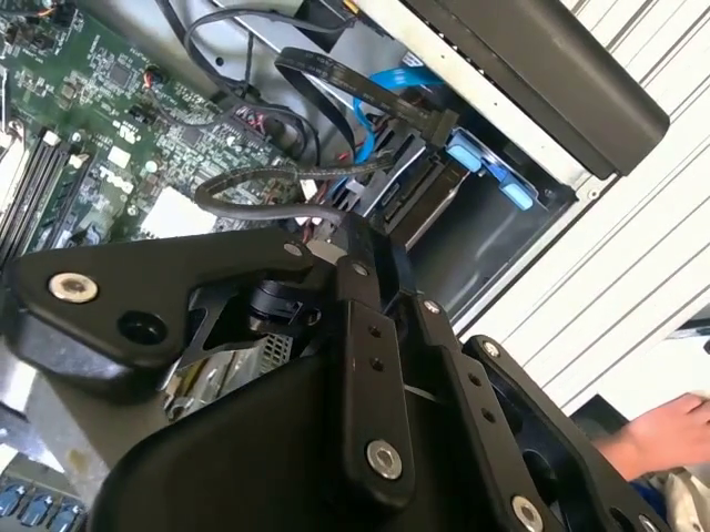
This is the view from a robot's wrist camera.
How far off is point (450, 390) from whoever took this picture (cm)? 9 centimetres
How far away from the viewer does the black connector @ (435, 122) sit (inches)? 6 inches
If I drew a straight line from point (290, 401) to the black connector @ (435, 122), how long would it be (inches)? 5 inches
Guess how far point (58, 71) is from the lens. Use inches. 12 inches
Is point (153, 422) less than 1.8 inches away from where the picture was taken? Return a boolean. false
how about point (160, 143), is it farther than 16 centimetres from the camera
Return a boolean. true
